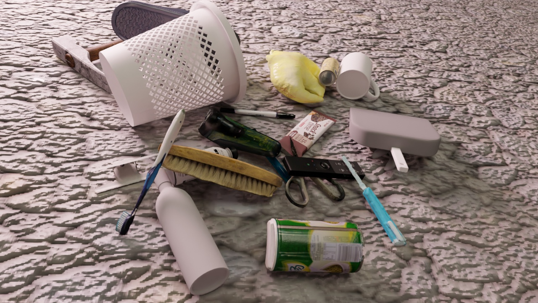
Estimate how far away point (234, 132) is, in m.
0.63
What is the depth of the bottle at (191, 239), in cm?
51.9
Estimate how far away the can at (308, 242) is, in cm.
51.3
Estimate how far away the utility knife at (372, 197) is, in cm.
62.2
